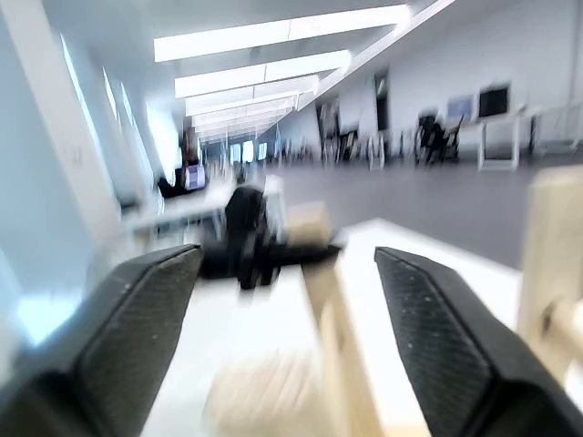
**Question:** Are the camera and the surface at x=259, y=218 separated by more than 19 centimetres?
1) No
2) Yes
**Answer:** 2)

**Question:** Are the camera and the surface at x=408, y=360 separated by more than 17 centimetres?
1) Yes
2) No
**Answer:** 2)

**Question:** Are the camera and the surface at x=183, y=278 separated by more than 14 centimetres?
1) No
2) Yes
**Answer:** 1)

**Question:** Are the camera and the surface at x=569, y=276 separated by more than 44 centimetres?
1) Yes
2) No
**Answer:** 2)

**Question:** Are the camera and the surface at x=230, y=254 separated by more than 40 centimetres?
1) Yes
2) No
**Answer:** 2)

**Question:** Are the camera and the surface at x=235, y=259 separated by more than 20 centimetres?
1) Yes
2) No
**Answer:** 1)

